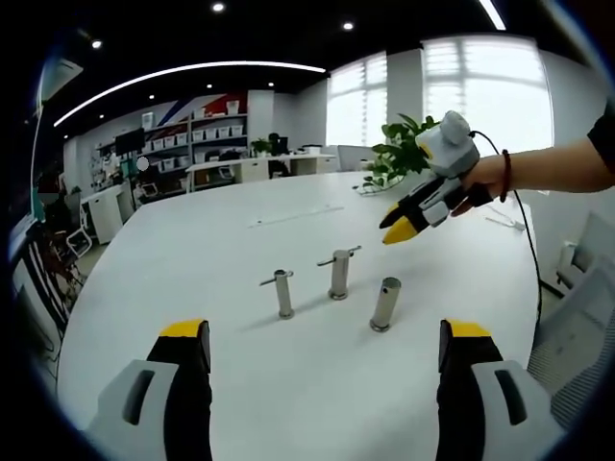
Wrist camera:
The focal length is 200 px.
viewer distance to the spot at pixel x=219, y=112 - 4069 millimetres
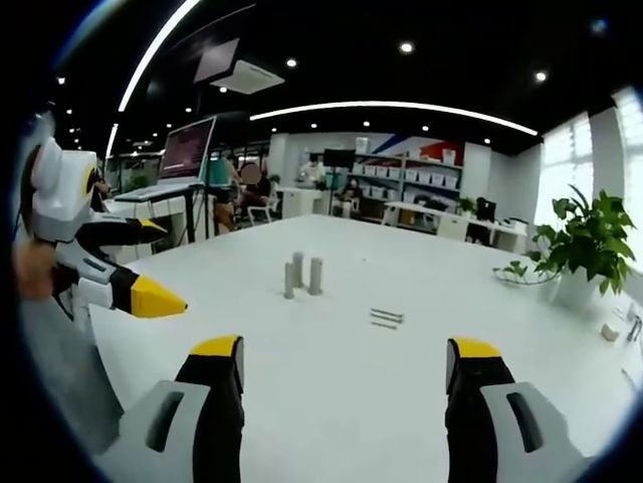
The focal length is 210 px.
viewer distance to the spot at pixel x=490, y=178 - 4079 millimetres
